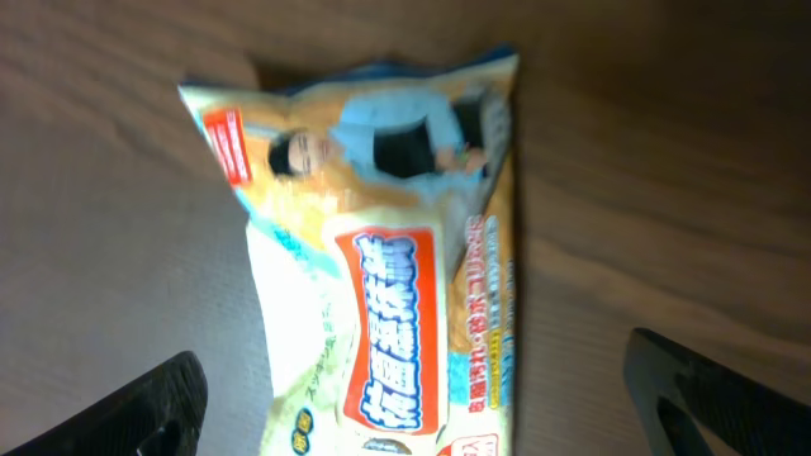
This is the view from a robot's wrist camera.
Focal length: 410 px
Input: Using the camera on my hand, how far up or down is the packet at [364, 156] from where I point? Round it.
Output: Moving 3 cm up aligns it.
Input: Robot self-check: advance 15 cm in gripper direction; still short of the packet at [364, 156]?
Output: No.
Input: You're trying to reach the packet at [364, 156]. Move left or right?
Output: Easy: left.
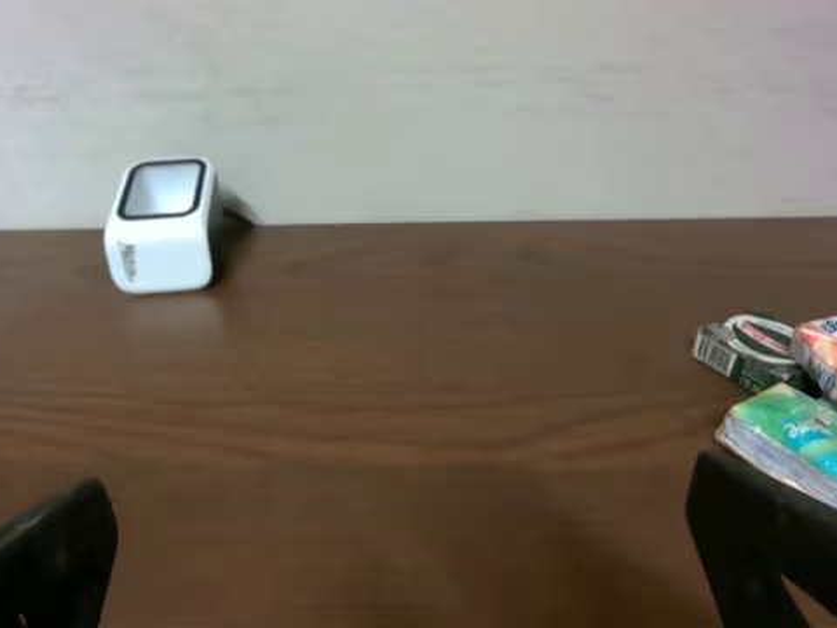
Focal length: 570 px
Input: Robot self-check: advance 30 cm in gripper direction; still short of the packet at [806, 445]?
Output: No.
Input: You're trying to reach the packet at [806, 445]. Move left or right?
Output: Easy: right.
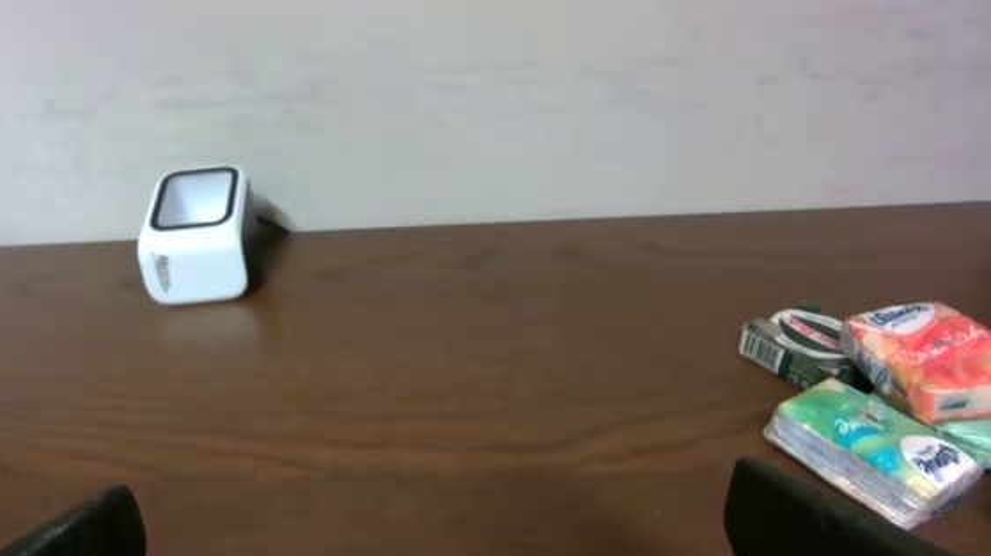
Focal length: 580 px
Input: Robot self-check: advance 14 cm in gripper direction; still short of the orange-red pack at [913, 344]?
Output: Yes.
Input: You're trying to reach the orange-red pack at [913, 344]. Move left or right?
Output: Easy: right.
